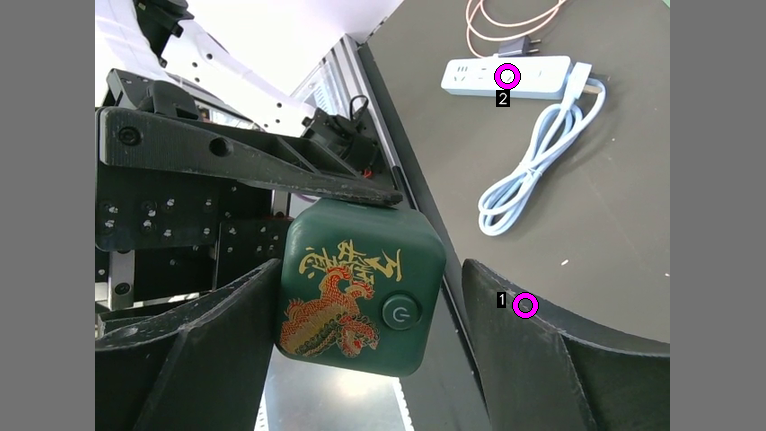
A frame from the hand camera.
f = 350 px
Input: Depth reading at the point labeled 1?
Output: 0.094 metres.
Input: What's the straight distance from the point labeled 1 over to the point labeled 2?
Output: 0.424 metres.
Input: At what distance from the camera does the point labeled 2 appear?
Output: 0.445 metres.
